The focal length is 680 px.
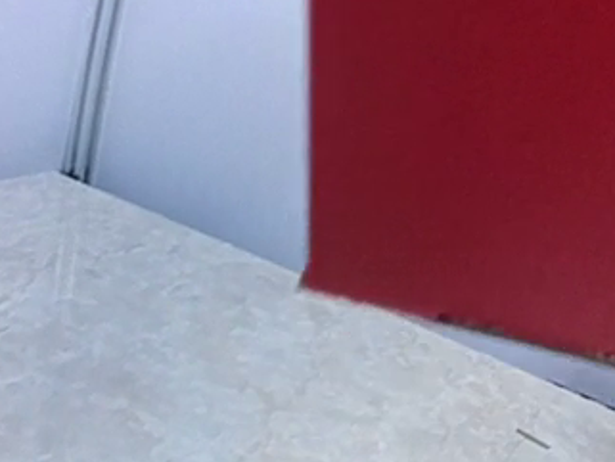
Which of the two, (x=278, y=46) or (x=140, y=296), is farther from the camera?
(x=278, y=46)

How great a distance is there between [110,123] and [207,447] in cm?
58.3

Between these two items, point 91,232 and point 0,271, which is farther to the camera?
point 91,232

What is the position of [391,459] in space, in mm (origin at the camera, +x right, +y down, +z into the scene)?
(56, 149, 426)

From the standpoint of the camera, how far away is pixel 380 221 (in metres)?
0.09

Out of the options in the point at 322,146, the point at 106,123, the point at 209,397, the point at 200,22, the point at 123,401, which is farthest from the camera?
the point at 106,123

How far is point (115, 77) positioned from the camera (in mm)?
846

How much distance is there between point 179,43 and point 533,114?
77.3cm

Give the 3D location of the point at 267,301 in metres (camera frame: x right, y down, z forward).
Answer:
(-0.036, 0.064, 0.610)

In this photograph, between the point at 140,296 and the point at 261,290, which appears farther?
the point at 261,290

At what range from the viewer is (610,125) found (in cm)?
7.2

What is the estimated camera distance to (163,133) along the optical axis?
828 mm

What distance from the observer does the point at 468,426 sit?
0.49m

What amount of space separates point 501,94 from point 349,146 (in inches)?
0.85

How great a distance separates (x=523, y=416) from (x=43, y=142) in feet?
2.11

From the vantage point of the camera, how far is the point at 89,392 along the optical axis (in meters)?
0.41

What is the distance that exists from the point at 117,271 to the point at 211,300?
0.292 ft

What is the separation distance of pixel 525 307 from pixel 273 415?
14.49 inches

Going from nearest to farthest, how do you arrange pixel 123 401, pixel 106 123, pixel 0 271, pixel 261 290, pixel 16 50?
pixel 123 401 < pixel 0 271 < pixel 261 290 < pixel 16 50 < pixel 106 123

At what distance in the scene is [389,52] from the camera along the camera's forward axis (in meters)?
0.08

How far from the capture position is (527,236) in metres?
0.09

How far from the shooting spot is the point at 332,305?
636mm

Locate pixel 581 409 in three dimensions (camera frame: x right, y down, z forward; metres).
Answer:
(0.250, 0.157, 0.565)
